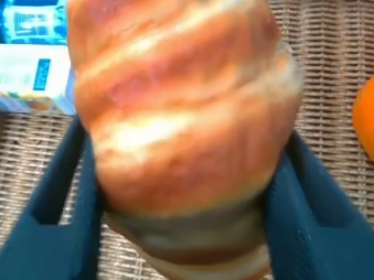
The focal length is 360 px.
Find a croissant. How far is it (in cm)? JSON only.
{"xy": [180, 103], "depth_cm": 8.4}
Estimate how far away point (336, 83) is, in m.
0.263
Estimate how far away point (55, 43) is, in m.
0.259
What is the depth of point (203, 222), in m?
0.094
